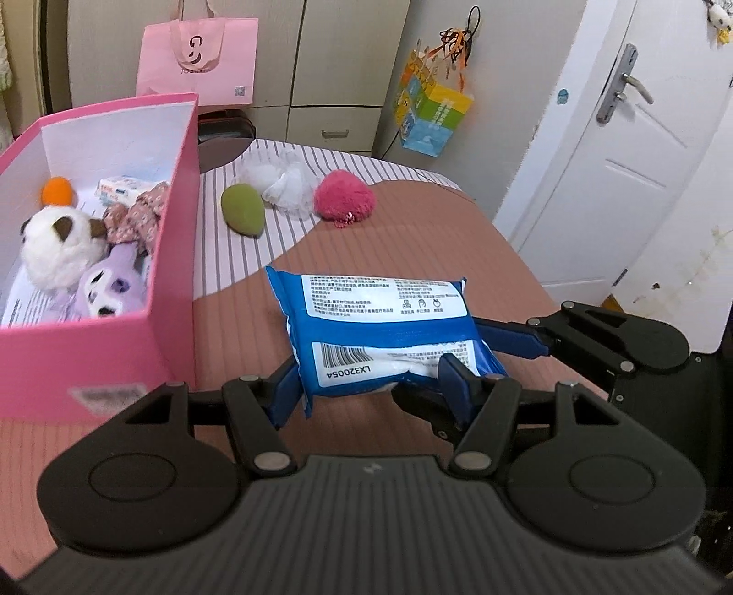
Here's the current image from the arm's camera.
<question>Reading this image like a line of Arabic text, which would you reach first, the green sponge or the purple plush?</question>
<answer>The green sponge.</answer>
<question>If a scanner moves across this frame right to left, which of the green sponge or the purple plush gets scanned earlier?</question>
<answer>The green sponge.</answer>
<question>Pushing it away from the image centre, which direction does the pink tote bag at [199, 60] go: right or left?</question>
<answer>Left.</answer>
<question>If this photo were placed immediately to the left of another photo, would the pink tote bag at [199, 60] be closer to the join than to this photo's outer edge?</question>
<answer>No.</answer>
